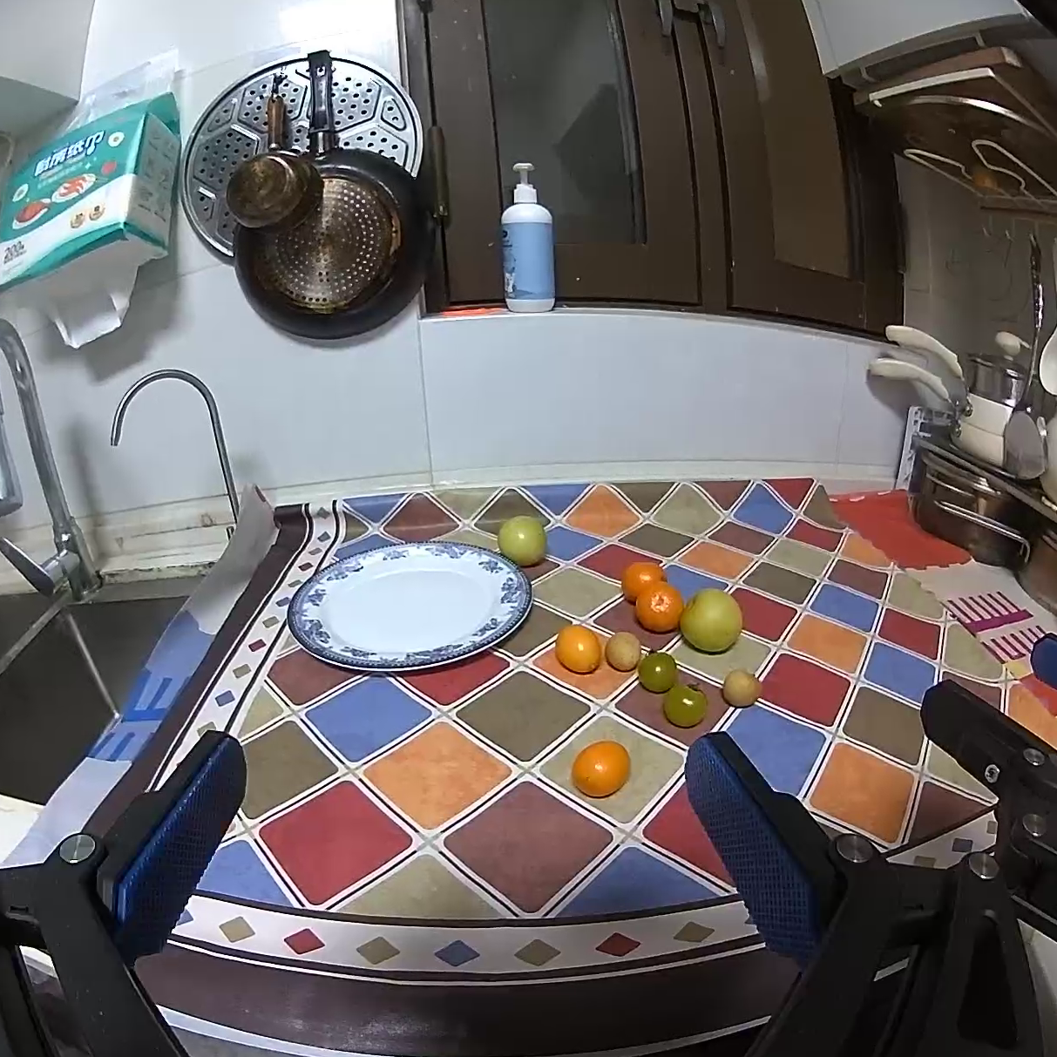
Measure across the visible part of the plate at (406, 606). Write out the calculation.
True span ~ 21.6 cm
Edge pixels: (289, 617), (531, 595)
Span in the image = sqrt((531 - 289)**2 + (617 - 595)**2) = 243 px
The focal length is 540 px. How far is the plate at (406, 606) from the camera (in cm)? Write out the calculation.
Depth = focal length * true span / span in the image = 540 * 21.6 / 243 = 48.0 cm
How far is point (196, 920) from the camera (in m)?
0.217
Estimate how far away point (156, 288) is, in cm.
50.9
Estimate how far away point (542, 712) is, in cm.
35.6
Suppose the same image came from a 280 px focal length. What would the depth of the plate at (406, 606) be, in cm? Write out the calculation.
Depth = focal length * true span / span in the image = 280 * 21.6 / 243 = 24.9 cm
